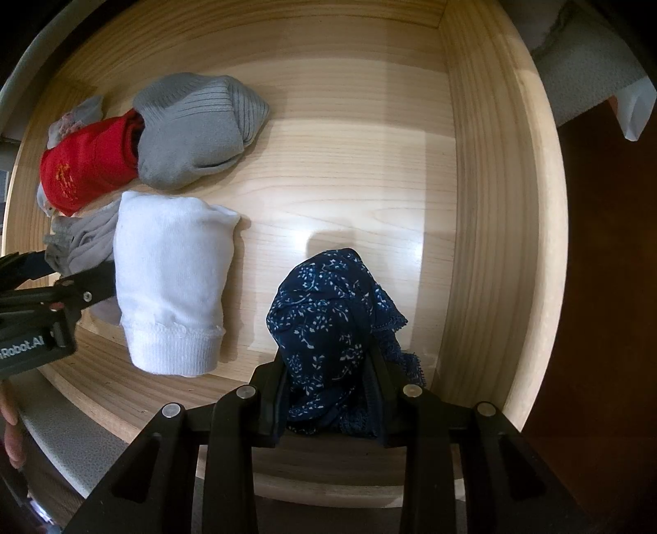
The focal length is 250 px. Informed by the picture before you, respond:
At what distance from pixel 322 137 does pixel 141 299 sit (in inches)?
5.80

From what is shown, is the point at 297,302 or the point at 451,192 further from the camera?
the point at 451,192

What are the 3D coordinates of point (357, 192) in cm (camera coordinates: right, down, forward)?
(1.9, -5.4, 15.3)

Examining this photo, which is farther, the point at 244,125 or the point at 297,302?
the point at 244,125

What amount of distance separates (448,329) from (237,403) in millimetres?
136

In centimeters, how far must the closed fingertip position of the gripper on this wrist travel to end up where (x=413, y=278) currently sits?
7.1

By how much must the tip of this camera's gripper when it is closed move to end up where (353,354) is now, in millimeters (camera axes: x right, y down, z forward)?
(9, -7, -36)

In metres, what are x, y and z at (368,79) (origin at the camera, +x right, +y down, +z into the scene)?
(0.030, -0.144, 0.140)

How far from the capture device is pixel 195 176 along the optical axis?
5.42 inches

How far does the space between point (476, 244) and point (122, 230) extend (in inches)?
7.45

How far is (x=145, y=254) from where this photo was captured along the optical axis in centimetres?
10.4

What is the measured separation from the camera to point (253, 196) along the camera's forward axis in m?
0.158

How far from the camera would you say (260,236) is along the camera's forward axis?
161 millimetres

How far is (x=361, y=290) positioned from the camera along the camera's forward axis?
0.340 feet

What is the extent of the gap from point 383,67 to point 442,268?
15.7cm

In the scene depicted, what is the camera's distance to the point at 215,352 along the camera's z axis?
13.7 centimetres

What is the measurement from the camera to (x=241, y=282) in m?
0.166

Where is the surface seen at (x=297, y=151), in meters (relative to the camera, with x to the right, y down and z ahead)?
(-0.020, -0.083, 0.152)

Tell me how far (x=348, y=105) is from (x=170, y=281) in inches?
6.18

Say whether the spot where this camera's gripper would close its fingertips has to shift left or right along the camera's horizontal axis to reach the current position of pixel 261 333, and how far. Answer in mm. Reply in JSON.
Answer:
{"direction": "left", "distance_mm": 46}

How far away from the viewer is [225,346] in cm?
17.2

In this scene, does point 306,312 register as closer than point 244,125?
Yes

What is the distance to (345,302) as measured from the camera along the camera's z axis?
9.6cm

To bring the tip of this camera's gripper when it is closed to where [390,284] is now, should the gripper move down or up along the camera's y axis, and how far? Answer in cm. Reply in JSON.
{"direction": "up", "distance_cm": 3.2}

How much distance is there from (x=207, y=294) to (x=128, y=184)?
0.151 metres
